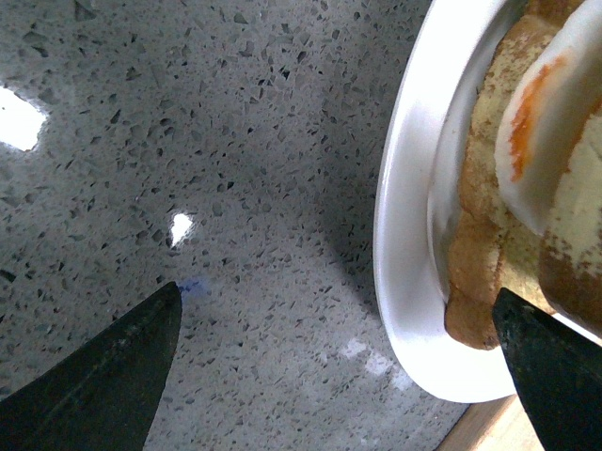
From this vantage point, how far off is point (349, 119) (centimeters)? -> 11.0
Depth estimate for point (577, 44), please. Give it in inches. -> 3.2
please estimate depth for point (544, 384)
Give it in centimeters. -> 8.2
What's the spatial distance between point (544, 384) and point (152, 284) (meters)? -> 0.097
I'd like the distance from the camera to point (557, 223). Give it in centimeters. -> 7.5
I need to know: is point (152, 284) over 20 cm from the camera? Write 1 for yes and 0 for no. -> 0
